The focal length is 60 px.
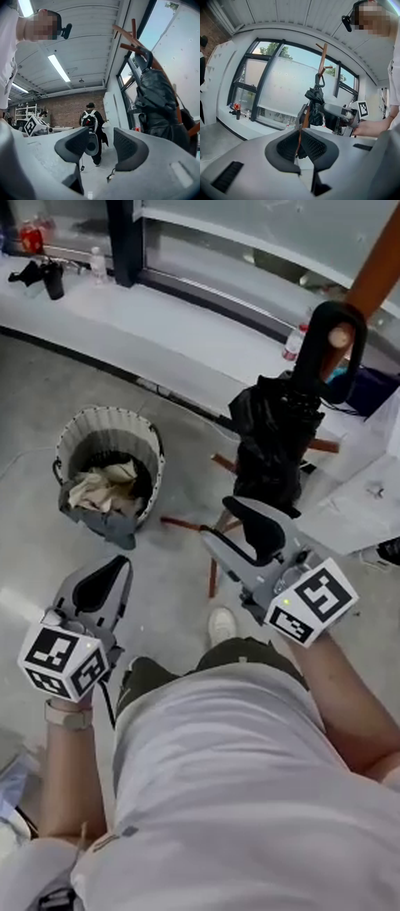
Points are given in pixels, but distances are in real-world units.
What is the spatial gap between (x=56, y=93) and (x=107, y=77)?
2774 millimetres

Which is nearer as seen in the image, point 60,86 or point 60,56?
point 60,56

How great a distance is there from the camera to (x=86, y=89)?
2.932 meters

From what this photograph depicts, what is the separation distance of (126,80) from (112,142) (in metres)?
2.049

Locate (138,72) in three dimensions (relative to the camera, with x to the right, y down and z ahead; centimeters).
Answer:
(88.5, -62.7, 114.5)

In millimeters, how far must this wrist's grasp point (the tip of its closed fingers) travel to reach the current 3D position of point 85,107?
2967

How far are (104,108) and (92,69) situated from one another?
1.791m

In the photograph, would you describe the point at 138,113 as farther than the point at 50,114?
No

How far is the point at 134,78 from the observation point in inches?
47.79

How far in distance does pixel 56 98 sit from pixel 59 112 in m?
0.865

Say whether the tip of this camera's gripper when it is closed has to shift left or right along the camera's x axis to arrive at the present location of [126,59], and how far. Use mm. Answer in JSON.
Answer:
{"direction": "right", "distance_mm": 725}

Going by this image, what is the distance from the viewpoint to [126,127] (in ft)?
5.681

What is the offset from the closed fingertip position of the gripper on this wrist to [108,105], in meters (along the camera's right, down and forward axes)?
(0.271, 0.126, 1.856)

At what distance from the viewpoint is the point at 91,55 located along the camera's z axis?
1567mm

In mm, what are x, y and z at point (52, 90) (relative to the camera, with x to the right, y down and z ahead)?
(-2874, -564, 2997)

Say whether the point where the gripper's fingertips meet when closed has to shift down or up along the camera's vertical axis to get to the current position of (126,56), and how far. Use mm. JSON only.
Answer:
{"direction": "up", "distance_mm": 1258}

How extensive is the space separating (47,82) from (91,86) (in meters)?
2.280

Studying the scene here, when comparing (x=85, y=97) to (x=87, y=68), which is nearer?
(x=87, y=68)

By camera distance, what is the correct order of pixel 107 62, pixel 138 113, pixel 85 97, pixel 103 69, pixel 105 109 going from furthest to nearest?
pixel 85 97, pixel 105 109, pixel 103 69, pixel 107 62, pixel 138 113

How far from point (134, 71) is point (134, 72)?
34 millimetres

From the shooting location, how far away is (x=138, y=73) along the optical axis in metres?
1.146

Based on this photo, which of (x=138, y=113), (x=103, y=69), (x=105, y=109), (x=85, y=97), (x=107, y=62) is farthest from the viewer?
(x=85, y=97)

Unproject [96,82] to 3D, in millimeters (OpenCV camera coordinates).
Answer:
(-202, -954, 3097)

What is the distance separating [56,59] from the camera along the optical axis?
43.17 inches

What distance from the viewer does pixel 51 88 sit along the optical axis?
2.757 metres

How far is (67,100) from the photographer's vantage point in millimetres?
3029

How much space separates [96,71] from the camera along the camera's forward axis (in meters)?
2.327
